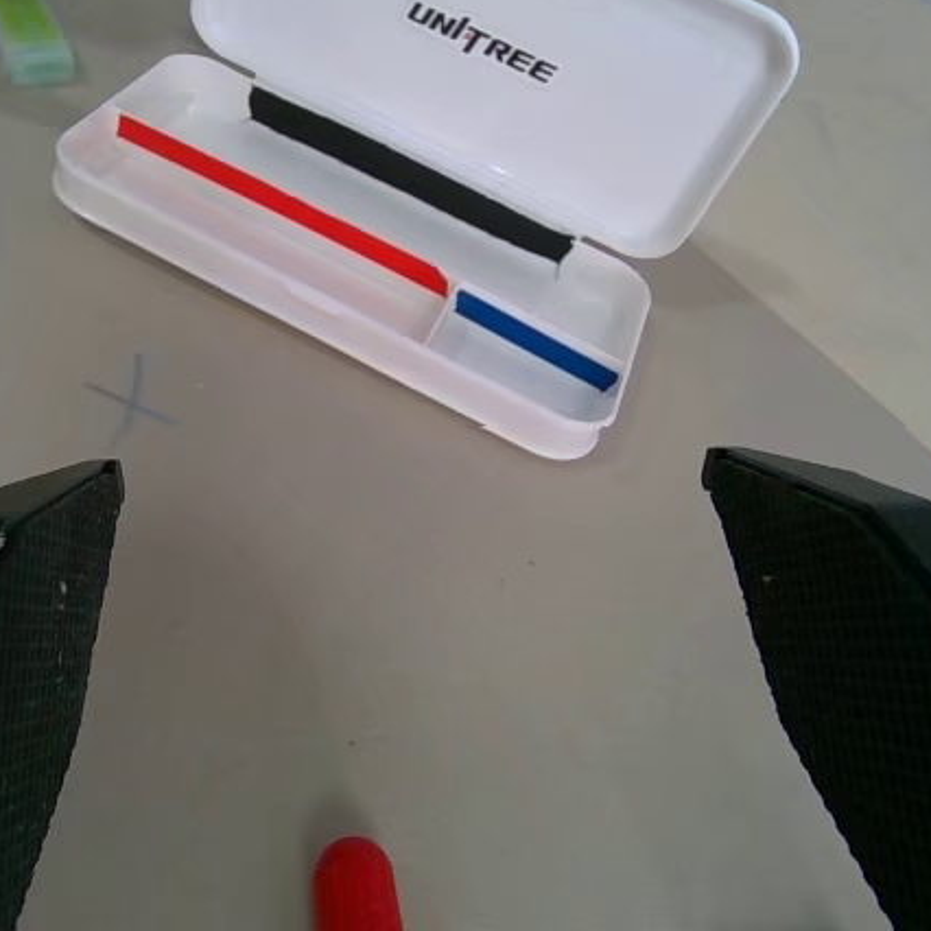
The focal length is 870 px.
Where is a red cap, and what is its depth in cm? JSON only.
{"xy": [355, 892], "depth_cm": 17.7}
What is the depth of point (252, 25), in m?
0.325
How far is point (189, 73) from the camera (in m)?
0.328
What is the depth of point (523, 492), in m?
0.257
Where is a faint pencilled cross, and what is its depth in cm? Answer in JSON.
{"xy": [127, 401], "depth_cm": 24.7}
